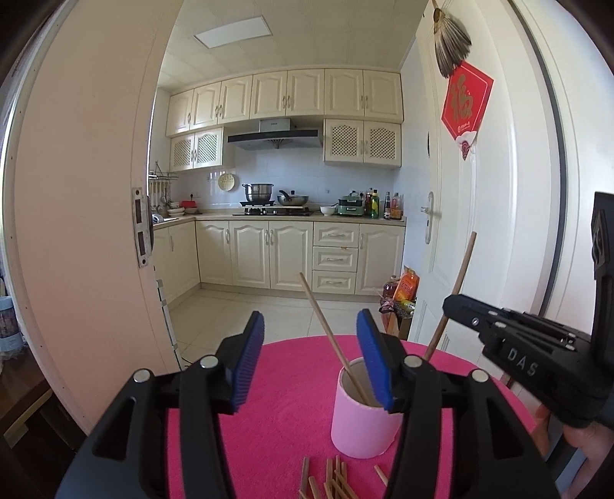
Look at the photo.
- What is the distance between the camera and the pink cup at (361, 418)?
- Measured from the camera, the pink cup at (361, 418) is 17.6 cm away.
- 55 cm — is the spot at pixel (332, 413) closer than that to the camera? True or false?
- true
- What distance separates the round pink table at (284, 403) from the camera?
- Seen from the camera, the round pink table at (284, 403) lies at a depth of 29.3 cm.
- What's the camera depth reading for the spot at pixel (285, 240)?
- The distance between the camera and the spot at pixel (285, 240) comes out to 215.5 cm.
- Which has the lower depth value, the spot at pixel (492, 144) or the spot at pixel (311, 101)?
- The nearer to the camera, of the spot at pixel (492, 144) and the spot at pixel (311, 101), is the spot at pixel (492, 144).
